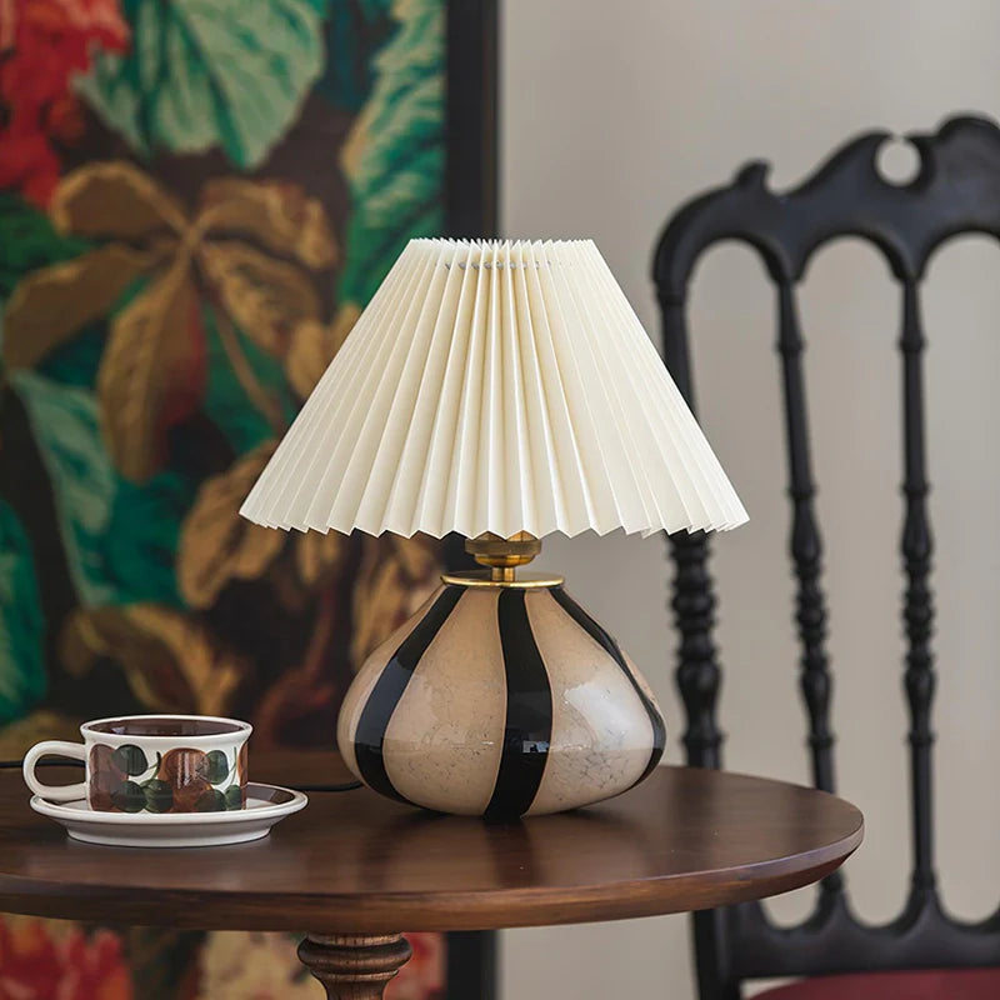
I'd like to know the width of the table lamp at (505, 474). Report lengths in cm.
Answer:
29.5
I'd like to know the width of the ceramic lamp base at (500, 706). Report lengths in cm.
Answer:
18.9
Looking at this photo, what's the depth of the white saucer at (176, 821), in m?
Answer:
1.387
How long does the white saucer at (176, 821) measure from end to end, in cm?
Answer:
15.4
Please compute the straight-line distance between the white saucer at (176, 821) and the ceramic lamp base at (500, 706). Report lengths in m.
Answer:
0.202
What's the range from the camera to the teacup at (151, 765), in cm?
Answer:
140.3
